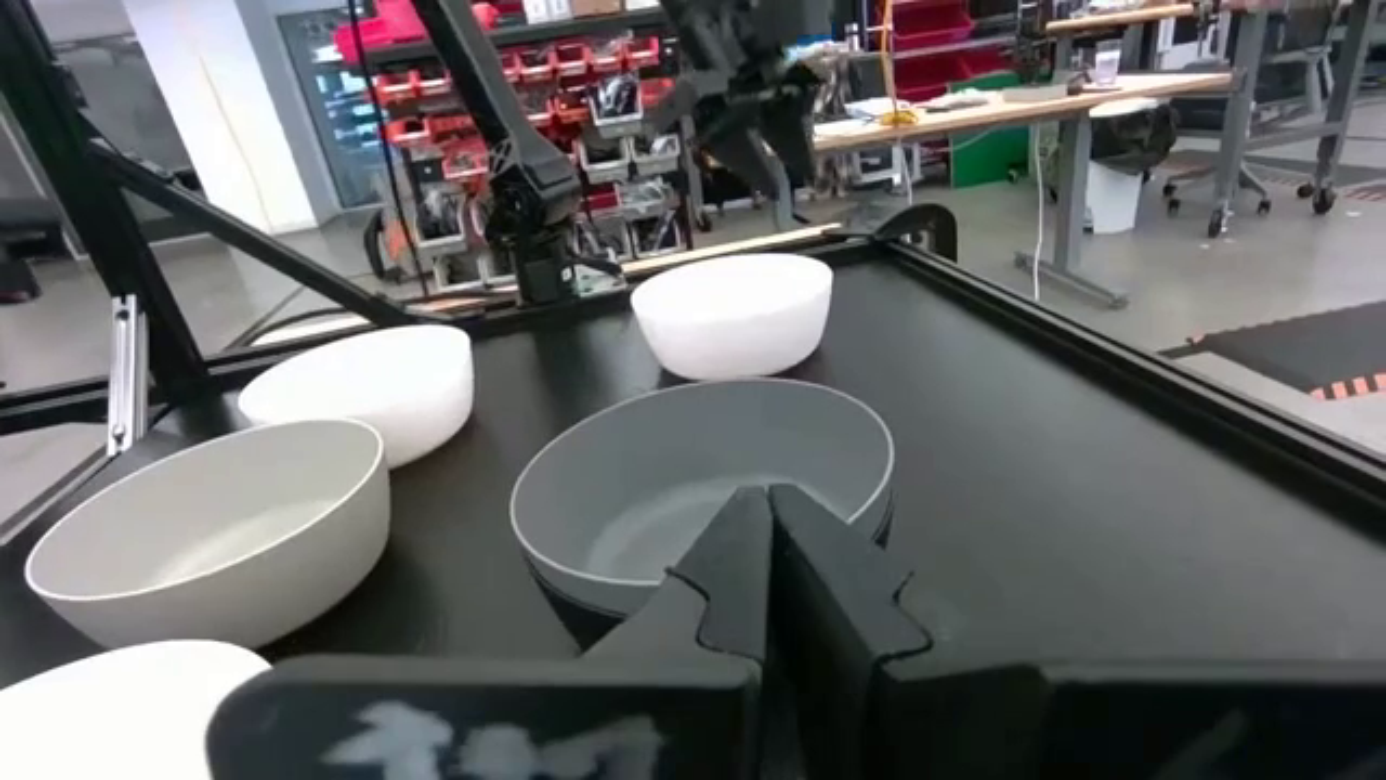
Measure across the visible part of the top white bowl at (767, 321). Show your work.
True size ≈ 14.3 cm
Edges: (639, 325), (827, 308)
Size in pixels = √((827 - 639)² + (325 - 308)²) = 189 px
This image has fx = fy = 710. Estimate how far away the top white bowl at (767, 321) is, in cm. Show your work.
Depth = focal length × true size / size in pixels = 710 × 14.3 / 189 = 53.7 cm
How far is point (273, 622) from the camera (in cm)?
32.6
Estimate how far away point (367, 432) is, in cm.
40.2
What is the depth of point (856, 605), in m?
0.07
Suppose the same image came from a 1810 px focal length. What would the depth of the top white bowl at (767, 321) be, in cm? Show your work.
Depth = focal length × true size / size in pixels = 1810 × 14.3 / 189 = 136.9 cm
